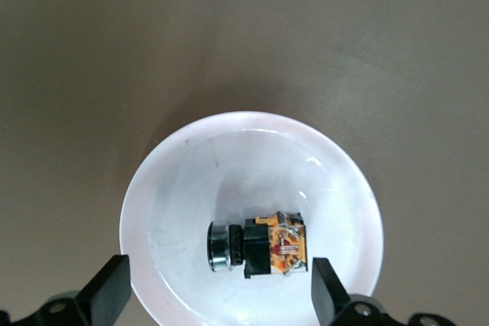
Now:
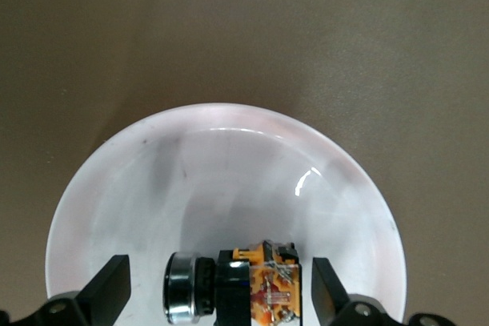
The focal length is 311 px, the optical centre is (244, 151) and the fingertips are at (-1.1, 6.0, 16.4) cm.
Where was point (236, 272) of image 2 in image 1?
[259, 233]
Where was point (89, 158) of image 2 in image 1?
[148, 155]
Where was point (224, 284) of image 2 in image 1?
[250, 241]
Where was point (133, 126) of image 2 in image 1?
[179, 131]
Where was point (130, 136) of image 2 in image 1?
[176, 138]
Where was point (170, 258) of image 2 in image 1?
[209, 225]
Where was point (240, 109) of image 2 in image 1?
[257, 115]
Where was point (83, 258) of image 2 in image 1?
[144, 230]
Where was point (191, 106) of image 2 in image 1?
[221, 115]
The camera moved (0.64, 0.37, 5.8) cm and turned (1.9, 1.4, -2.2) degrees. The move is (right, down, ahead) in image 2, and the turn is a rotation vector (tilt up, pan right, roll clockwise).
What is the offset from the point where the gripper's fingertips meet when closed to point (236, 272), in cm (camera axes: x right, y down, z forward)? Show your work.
Match in image 1: (259, 233)
Lens distortion: small
With the camera's turn undone = (259, 233) rotated by (-1.9, -1.4, 2.2) degrees = (248, 244)
Shift in y = 244 − 272 = -28 px
Pixels from centre = 244 − 151 = 93 px
Depth = (focal length × move down − pixels from centre × move ahead) ÷ shift = (311 × 0.37 − 93 × 5.8) ÷ (-28) = (115.07 − 539.4) ÷ (-28) = -424.33 ÷ (-28) = 15.2 cm
Right of the camera = (x − centre x) × depth ÷ focal length = (236 − 244) × 15.2 ÷ 311 = -0.4 cm
Down from the camera = (y − centre y) × depth ÷ focal length = (272 − 151) × 15.2 ÷ 311 = 5.9 cm
Offset = (right, down, depth) − fingertips = (-0.4, 5.9, 15.2) − (-1.1, 6.0, 16.4) = (0.7, -0.1, -1.2) cm
Between the fingers? yes
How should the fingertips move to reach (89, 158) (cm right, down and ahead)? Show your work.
Match in image 1: (148, 155)
Lens distortion: small
With the camera's turn undone = (148, 155) rotated by (-1.9, -1.4, 2.2) degrees = (139, 162)
Shift in x = 139 − 89 = 50 px
Pixels from centre = 139 − 244 = -105 px
Depth = (focal length × move right − pixels from centre × move ahead) ÷ shift = (311 × 0.64 − (-105) × 5.8) ÷ 50 = (199.04 − (-609)) ÷ 50 = 808.04 ÷ 50 = 16.2 cm
Right of the camera = (x − centre x) × depth ÷ focal length = (89 − 244) × 16.2 ÷ 311 = -8.1 cm
Down from the camera = (y − centre y) × depth ÷ focal length = (158 − 151) × 16.2 ÷ 311 = 0.4 cm
Offset = (right, down, depth) − fingertips = (-8.1, 0.4, 16.2) − (-1.1, 6.0, 16.4) = (-7.0, -5.6, -0.2) cm
Between the fingers? no
